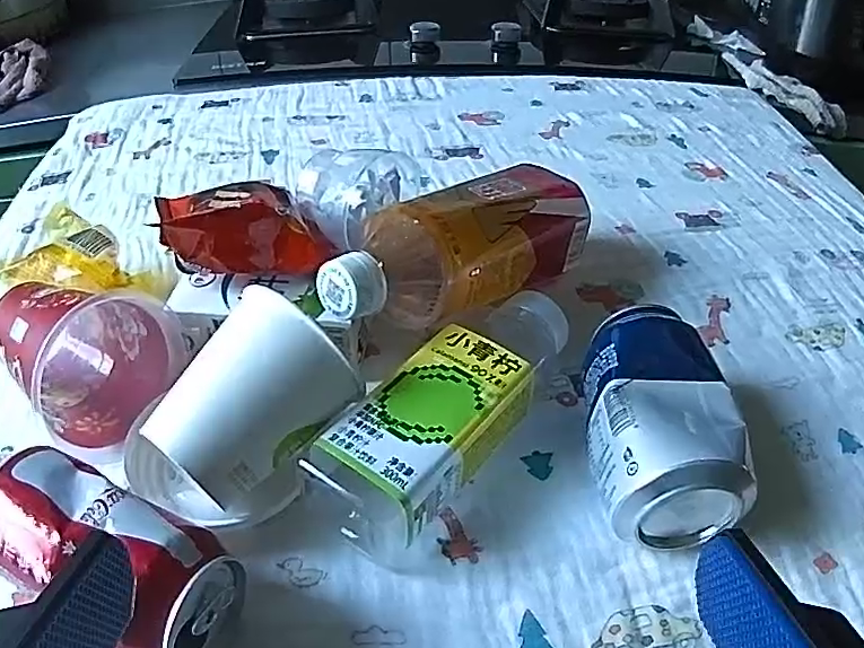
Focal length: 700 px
A grasp on the white paper cup at (270,381) requires a jaw opening of about 8.3 cm.
Between the white paper cup at (270,381) and the red can at (44,498), the nearer to the camera turns out to be the red can.
